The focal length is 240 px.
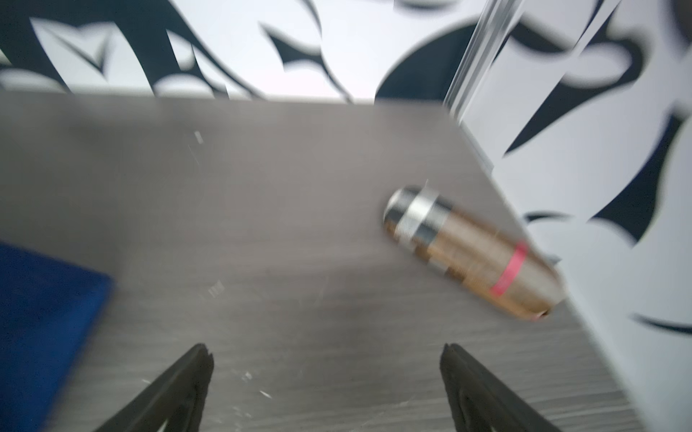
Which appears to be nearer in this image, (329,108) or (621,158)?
(621,158)

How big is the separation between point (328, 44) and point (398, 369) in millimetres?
407

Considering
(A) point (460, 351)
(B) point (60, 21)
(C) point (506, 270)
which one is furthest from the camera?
(B) point (60, 21)

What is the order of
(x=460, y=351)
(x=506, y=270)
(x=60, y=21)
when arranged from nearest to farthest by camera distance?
(x=460, y=351), (x=506, y=270), (x=60, y=21)

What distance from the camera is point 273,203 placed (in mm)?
278

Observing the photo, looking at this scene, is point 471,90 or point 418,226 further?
point 471,90

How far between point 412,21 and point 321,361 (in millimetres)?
435

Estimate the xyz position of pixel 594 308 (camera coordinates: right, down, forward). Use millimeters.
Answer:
(285, 92, 263)

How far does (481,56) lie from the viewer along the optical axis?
38.8 centimetres

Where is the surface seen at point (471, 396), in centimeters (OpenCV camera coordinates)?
(4.7, 5.6, 8.1)

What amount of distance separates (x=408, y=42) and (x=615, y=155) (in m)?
0.293

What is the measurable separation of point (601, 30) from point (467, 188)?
198 mm

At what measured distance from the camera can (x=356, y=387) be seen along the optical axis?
180 mm

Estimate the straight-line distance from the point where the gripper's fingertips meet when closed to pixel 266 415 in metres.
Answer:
0.115

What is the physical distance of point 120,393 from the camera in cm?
16.7

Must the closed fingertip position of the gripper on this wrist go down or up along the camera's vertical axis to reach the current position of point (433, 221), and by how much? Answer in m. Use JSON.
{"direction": "up", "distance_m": 0.047}

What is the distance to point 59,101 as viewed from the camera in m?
0.372

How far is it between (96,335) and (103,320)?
0.035 ft

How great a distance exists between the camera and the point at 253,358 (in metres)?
0.186

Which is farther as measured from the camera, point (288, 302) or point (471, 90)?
point (471, 90)

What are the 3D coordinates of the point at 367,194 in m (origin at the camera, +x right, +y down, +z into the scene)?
(0.042, -0.027, 0.297)

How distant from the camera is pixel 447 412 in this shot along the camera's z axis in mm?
174

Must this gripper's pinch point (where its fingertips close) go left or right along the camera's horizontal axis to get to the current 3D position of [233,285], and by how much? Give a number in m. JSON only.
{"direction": "left", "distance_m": 0.090}

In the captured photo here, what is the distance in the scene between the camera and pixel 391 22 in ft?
1.177

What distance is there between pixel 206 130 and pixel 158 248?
193 mm

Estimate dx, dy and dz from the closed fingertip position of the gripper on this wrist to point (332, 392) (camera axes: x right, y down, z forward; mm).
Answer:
(-1, 69, 82)

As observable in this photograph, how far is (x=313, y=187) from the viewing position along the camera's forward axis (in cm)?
29.7
